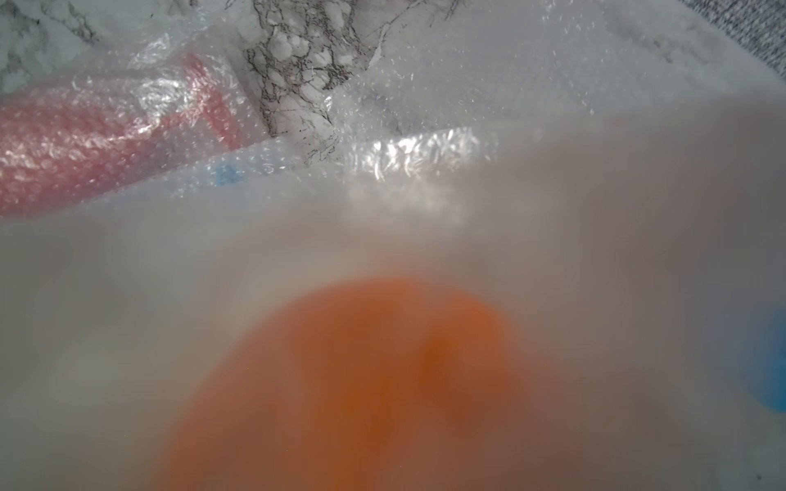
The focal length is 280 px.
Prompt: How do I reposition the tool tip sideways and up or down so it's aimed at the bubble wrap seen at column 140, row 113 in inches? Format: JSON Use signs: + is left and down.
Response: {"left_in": 6.3, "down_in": -3.0}

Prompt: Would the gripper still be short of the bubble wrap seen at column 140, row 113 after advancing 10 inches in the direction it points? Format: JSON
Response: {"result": false}

